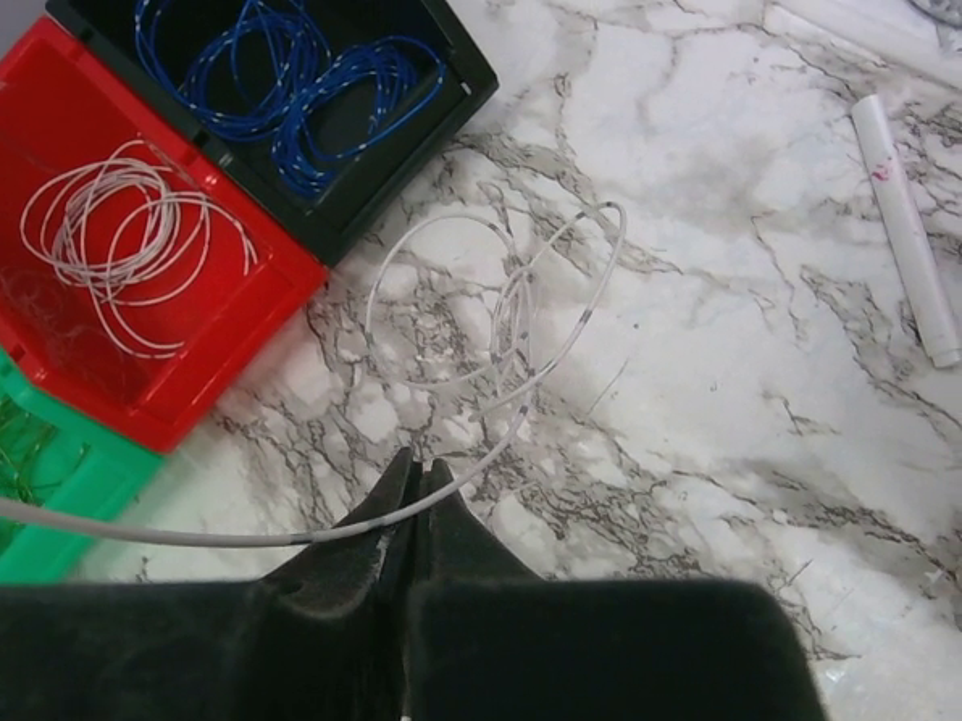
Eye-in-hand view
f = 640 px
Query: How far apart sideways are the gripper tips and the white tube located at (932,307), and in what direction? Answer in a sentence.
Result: Measured left/right from the fingertips, the white tube located at (932,307) sits 20.8 cm to the right.
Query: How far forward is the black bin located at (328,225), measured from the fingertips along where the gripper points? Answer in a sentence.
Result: Moving straight along its axis, the tool tip reaches the level of the black bin after 16.6 cm.
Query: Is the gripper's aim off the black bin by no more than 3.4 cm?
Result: no
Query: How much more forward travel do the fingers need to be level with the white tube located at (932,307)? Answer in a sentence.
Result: The remaining forward travel before the fingers are even with the white tube located at (932,307) is 11.4 cm.
